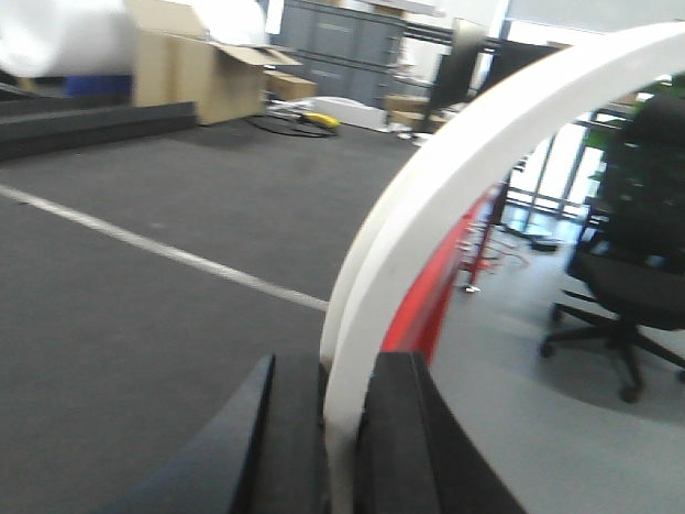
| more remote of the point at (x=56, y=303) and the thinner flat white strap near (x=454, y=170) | point at (x=56, y=303) |
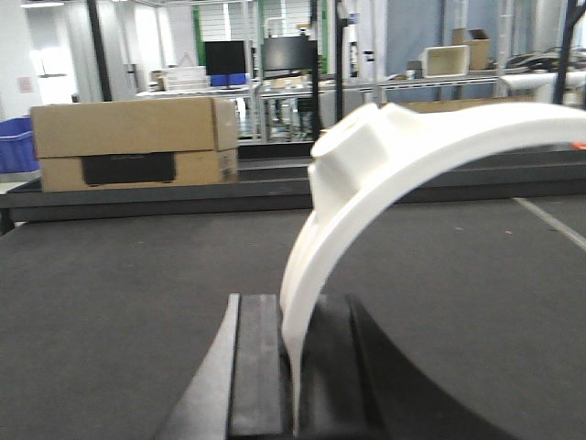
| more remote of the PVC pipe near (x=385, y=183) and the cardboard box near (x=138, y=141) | cardboard box |
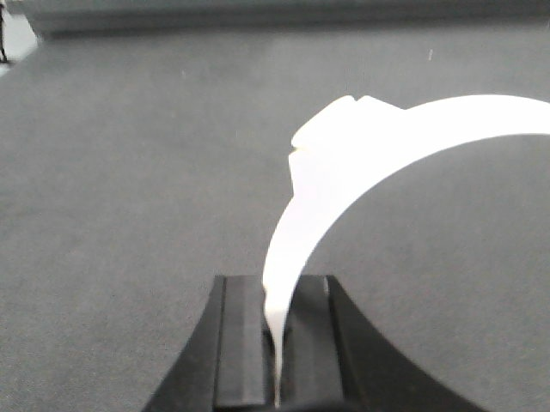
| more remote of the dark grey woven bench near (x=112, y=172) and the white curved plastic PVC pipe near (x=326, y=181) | dark grey woven bench |
